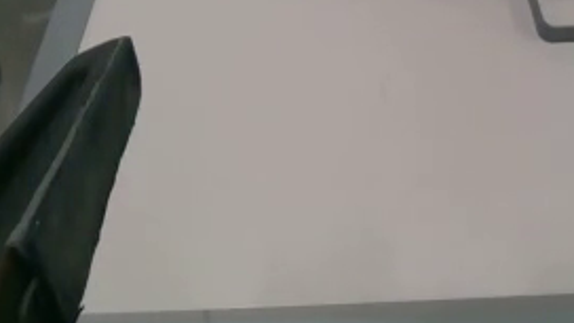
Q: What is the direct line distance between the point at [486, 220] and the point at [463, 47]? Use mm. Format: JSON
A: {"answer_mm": 106}
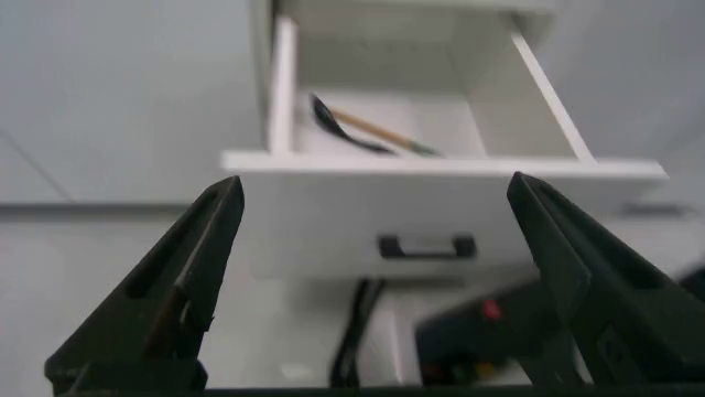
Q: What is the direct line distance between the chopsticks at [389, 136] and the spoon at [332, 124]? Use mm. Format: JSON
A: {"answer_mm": 88}
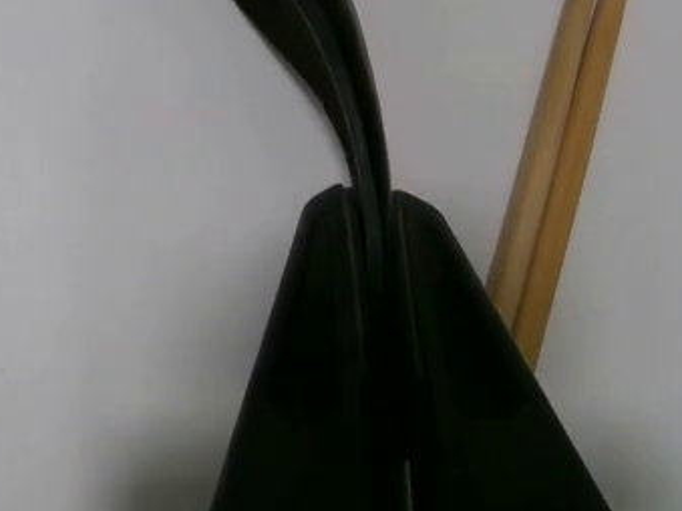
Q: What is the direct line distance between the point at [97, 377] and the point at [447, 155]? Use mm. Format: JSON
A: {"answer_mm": 87}
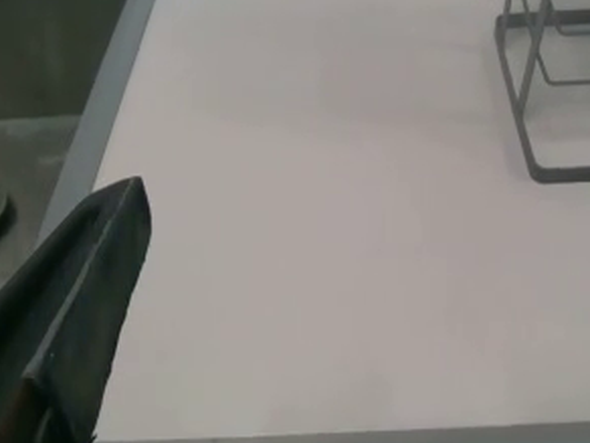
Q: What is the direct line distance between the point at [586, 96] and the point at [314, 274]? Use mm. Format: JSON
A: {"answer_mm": 216}
